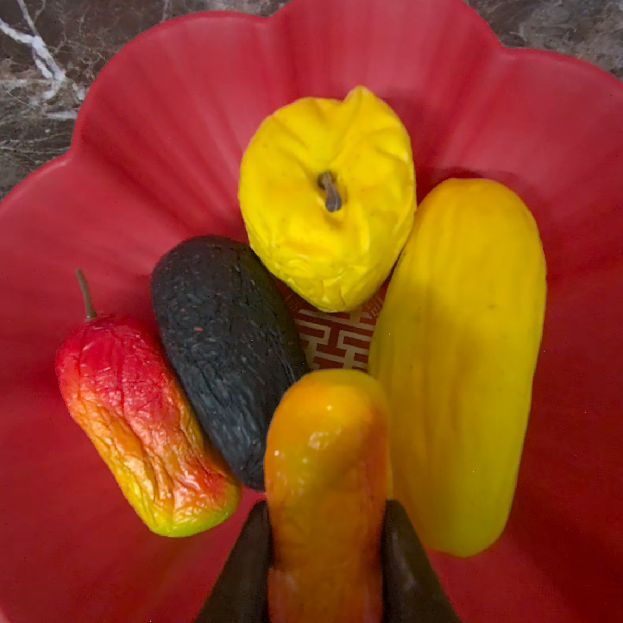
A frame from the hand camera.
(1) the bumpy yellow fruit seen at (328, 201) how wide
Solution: 5.4 cm
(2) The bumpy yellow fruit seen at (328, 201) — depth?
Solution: 11.0 cm
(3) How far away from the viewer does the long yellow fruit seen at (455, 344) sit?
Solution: 11.4 cm
